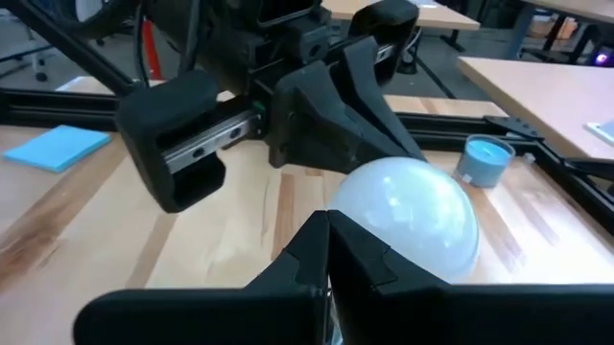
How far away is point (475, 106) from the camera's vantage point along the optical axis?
1.802 ft

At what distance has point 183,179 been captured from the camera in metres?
0.15

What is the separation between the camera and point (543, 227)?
1.013ft

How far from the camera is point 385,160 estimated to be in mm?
133

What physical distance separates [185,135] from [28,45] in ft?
12.37

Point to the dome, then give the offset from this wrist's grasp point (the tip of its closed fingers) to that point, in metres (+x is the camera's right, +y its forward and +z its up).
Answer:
[413, 216], offset (0.030, 0.007, 0.001)

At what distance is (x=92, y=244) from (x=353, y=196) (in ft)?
0.80

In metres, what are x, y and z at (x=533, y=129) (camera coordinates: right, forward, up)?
(0.322, 0.435, 0.057)

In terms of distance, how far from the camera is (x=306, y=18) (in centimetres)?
15.6

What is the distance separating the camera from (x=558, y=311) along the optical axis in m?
0.04

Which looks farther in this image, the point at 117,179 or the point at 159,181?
the point at 117,179

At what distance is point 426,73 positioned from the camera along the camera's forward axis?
10.013ft

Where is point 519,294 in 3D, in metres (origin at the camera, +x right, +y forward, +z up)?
(0.025, 0.035, -0.014)

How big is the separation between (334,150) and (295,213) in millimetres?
157

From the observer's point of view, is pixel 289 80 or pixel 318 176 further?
pixel 318 176

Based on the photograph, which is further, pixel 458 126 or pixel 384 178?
pixel 458 126

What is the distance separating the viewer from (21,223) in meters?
0.27

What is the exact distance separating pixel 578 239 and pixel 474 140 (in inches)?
5.47
